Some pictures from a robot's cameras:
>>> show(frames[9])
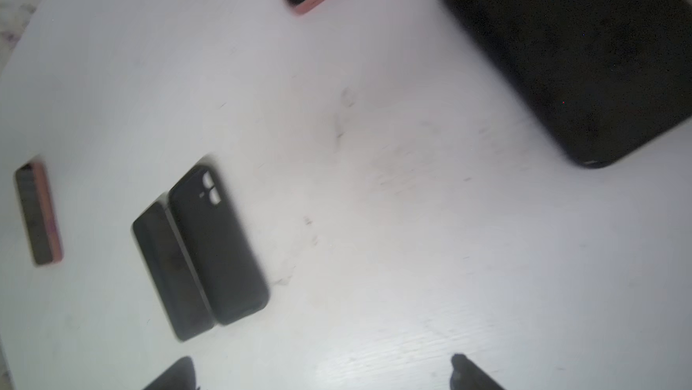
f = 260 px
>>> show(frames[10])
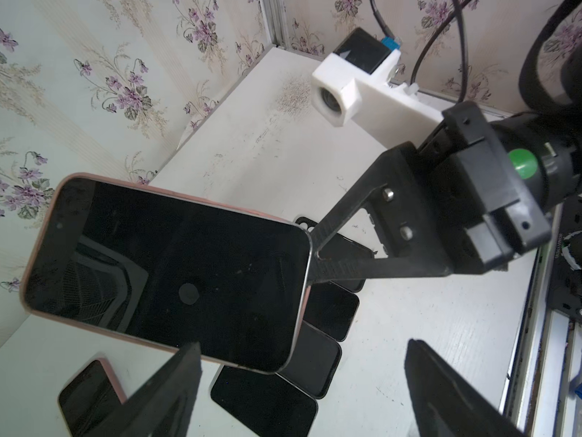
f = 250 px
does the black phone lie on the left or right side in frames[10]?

Left.

